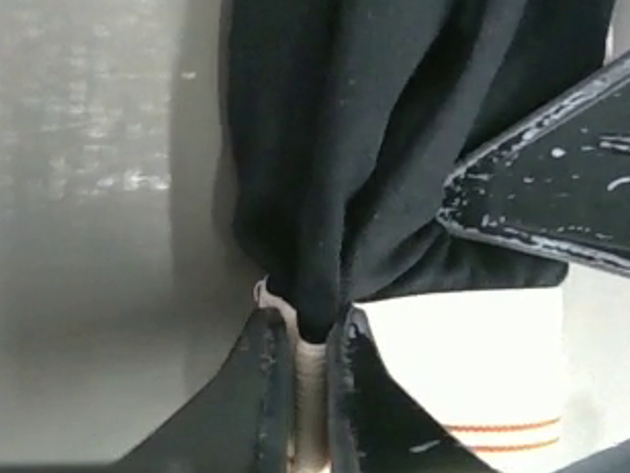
Input: what is distance of the spot at 48,299 to the camera
Output: Estimated at 12.7 cm.
Input: So how far away from us is the spot at 54,414 in this picture?
Output: Its depth is about 13.2 cm.
Input: Please tell me the depth of the spot at 451,183 as seen from the camera.
Output: Looks like 15.6 cm.
Input: The spot at 616,50 is it farther from camera than the spot at 107,408? Yes or no?
Output: yes
